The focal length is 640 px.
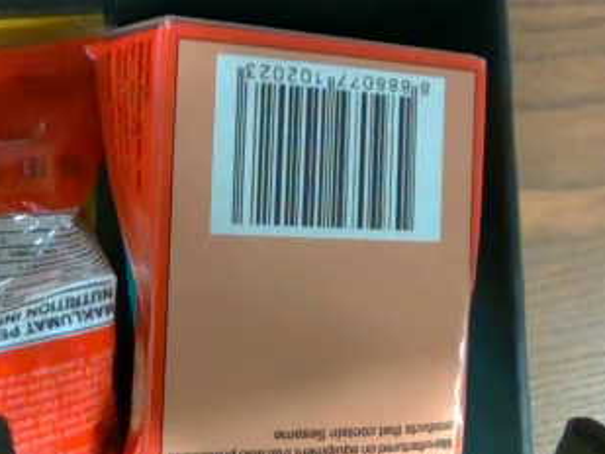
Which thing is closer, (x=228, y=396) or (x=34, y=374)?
(x=228, y=396)

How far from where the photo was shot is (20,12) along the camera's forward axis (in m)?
0.119

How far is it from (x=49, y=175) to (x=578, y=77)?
18.9 cm

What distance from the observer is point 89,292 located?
130 mm

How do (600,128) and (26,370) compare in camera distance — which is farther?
(600,128)

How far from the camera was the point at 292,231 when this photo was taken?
0.105 metres

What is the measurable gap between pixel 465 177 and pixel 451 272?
0.017m

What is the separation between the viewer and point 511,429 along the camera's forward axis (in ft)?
0.475

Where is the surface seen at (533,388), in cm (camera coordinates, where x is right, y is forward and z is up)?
(8.4, 23.5, -5.9)

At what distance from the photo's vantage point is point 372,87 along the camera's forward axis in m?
0.109

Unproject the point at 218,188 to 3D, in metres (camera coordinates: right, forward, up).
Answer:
(-0.014, 0.101, 0.006)

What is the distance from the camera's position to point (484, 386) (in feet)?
0.495

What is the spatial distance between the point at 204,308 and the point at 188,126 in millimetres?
29

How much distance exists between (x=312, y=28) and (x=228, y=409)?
8.3cm

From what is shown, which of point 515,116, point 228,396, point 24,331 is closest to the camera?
point 228,396

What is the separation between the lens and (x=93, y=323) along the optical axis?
0.434 feet

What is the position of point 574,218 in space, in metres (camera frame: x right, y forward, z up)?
(0.099, 0.234, 0.003)

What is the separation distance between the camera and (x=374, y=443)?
0.112 m

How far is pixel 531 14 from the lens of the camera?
0.222m

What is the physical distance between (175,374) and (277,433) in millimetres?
20

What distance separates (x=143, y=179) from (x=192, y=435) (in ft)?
0.139

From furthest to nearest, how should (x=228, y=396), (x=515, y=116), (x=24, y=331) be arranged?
(x=515, y=116)
(x=24, y=331)
(x=228, y=396)
